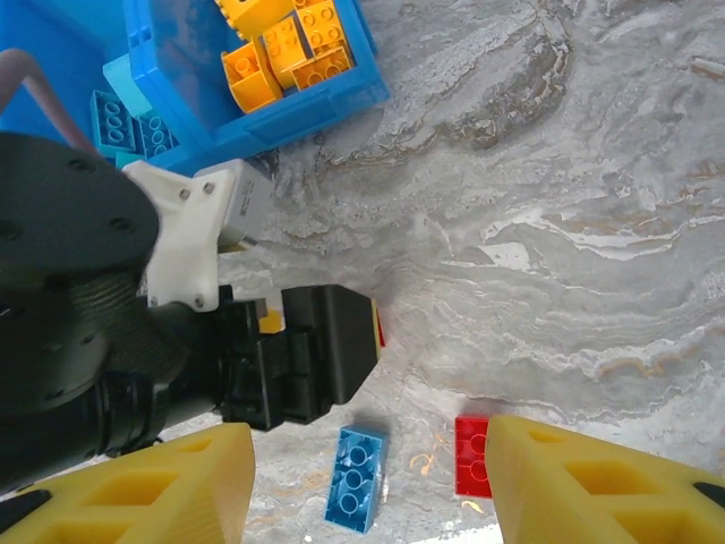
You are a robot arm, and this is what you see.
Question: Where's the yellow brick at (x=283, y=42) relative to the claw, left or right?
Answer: Left for the yellow brick at (x=283, y=42).

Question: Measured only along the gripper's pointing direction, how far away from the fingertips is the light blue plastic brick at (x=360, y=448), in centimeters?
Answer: Approx. 15.5 cm.

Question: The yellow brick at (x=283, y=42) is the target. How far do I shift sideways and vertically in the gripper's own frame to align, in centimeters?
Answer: Shift 7.0 cm left and 9.0 cm up.

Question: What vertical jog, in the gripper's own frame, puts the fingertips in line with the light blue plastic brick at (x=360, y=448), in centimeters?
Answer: Move 16.8 cm down.

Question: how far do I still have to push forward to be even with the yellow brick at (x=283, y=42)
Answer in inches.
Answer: Looks like 14.4 in.

